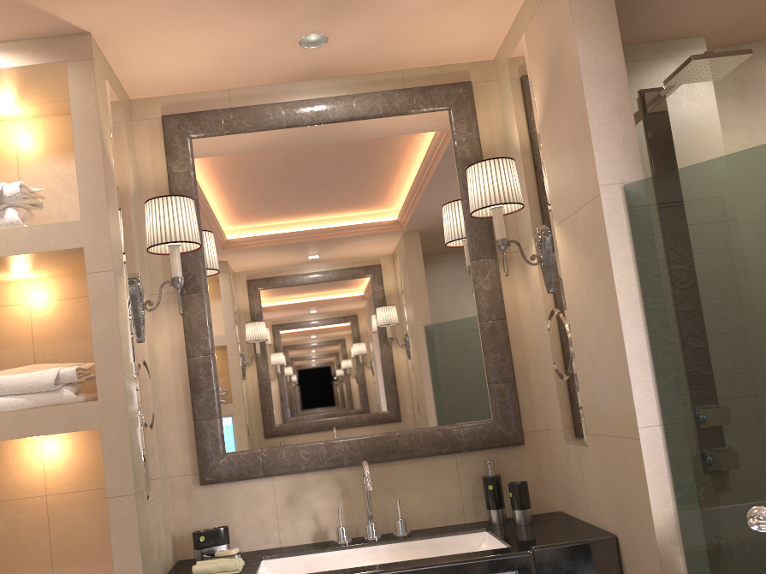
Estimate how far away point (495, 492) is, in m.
2.526
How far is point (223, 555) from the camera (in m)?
2.397
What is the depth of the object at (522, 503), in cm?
248.8
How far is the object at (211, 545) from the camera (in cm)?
250.6
